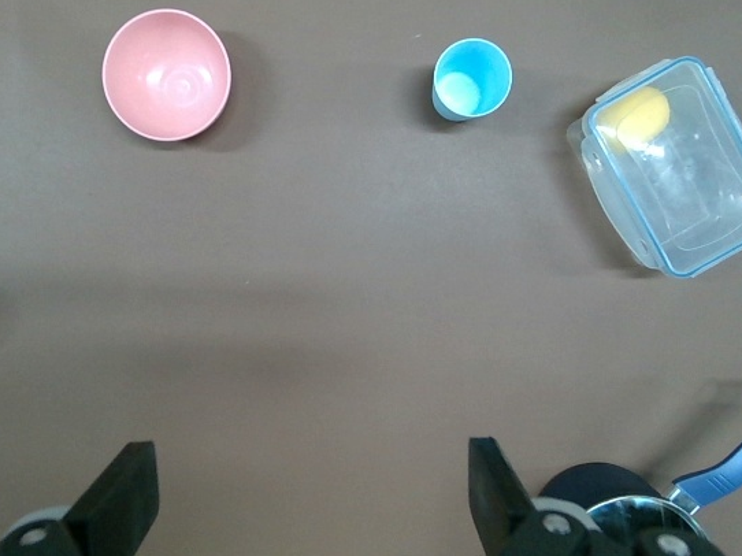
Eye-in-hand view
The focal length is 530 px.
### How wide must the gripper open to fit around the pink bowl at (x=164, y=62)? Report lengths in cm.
13.1 cm

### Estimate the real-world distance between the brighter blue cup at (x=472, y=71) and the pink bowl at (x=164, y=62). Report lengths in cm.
33.6 cm

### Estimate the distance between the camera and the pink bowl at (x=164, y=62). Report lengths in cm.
57.5 cm

